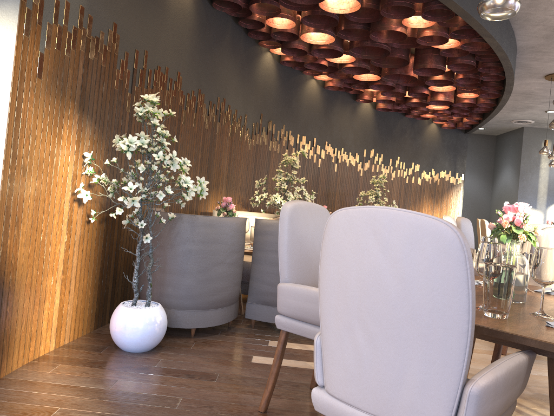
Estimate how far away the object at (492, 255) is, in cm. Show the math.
Opposite edges: (497, 238), (482, 284)
Actual size ≈ 17.3 cm
Apparent size = √((497 − 482)² + (284 − 238)²) = 48 px
Focal length ≈ 480 px
Depth = focal length × actual size / apparent size = 480 × 17.3 / 48 = 173.0 cm
